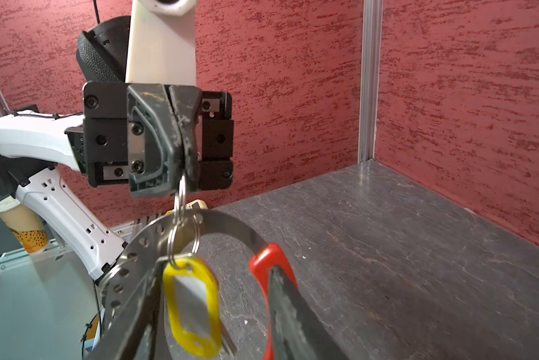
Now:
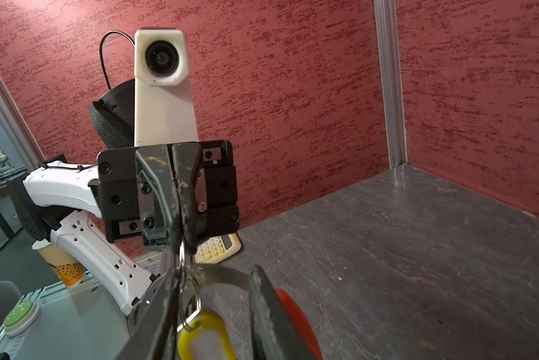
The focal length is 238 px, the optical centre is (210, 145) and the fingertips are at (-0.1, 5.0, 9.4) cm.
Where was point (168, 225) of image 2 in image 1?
[168, 156]
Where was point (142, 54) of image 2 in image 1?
out of view
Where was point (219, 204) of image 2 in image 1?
[213, 158]
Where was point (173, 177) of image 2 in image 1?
[173, 112]
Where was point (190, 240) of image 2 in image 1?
[192, 174]
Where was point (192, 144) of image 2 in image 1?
[191, 88]
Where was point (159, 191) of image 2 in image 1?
[156, 125]
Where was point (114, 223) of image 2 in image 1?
[98, 167]
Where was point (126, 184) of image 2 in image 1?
[114, 124]
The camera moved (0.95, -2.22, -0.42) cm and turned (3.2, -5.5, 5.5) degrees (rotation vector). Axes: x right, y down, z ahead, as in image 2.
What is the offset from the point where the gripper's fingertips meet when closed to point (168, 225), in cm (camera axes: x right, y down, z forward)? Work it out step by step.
Same point in image 1: (168, 156)
Lens distortion: small, but non-square pixels can throw off triangulation
Estimated depth ≈ 10.1 cm
Right of the camera ≈ -1.8 cm
Down from the camera ≈ 3.2 cm
From the fingertips = (right, down, depth) − fingertips = (-1.8, 3.2, 10.1) − (-0.1, 5.0, 9.4) = (-1.7, -1.8, 0.7) cm
Between the fingers? maybe
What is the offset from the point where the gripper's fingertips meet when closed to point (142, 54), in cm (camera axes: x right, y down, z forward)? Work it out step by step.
Same point in image 1: out of view, so can't triangulate
Estimated depth ≈ 15.4 cm
Right of the camera ≈ -4.5 cm
Down from the camera ≈ -5.5 cm
From the fingertips = (right, down, depth) − fingertips = (-4.5, -5.5, 15.4) − (-0.1, 5.0, 9.4) = (-4.4, -10.5, 6.0) cm
Between the fingers? no
